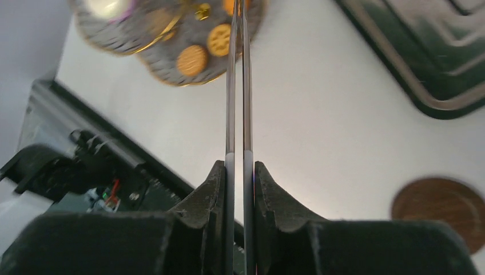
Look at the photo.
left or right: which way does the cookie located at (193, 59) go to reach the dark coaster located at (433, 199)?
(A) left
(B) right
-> (B)
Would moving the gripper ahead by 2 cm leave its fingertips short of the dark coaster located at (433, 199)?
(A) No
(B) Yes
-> (B)
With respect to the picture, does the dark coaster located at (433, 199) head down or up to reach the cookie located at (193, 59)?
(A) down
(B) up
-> (B)
